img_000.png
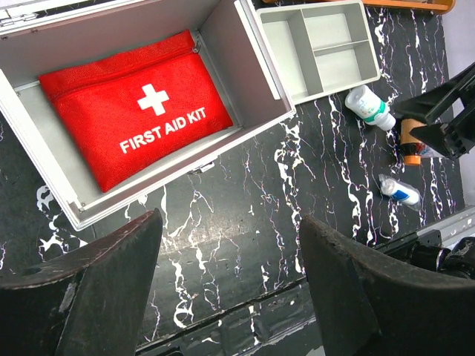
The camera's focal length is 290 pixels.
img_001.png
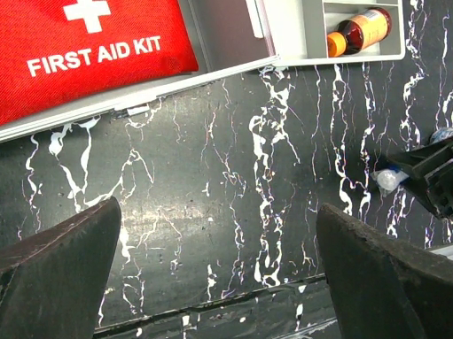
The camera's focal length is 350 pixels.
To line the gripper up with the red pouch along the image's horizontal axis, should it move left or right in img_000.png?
left
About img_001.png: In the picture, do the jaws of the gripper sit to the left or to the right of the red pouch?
right
